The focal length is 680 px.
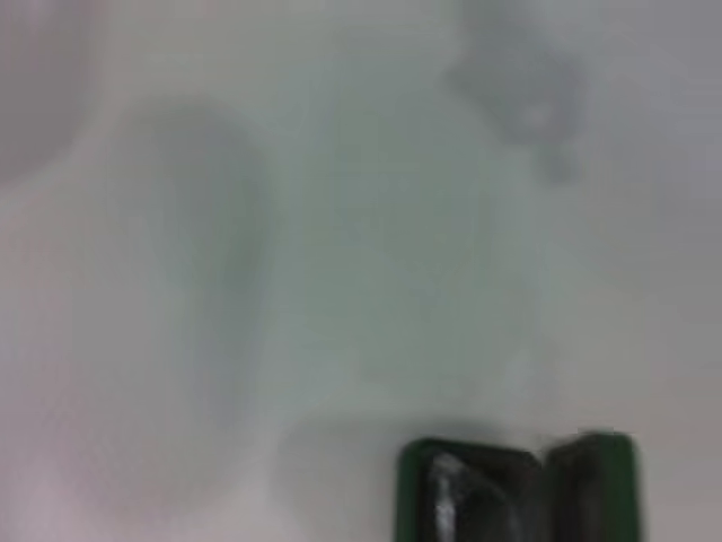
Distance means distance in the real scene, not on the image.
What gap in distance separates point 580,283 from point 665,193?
3.73 inches

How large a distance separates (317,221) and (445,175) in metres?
0.08

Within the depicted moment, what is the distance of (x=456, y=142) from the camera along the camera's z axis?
354 millimetres

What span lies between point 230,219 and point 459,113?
14.1cm

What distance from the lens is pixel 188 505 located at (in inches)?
10.09

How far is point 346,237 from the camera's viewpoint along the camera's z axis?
1.015 feet

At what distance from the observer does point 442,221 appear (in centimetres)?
33.3

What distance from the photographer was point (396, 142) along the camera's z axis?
1.113 ft

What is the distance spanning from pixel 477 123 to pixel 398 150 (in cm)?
5.4

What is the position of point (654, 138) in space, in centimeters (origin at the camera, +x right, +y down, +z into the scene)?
(17.2, -8.0, 41.3)

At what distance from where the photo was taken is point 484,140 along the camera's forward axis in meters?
0.36

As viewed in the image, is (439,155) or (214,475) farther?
(439,155)

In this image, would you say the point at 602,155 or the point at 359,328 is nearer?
the point at 359,328

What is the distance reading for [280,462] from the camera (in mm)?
271

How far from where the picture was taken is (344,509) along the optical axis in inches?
10.83

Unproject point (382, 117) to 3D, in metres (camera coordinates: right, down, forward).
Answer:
(0.007, -0.077, 0.342)
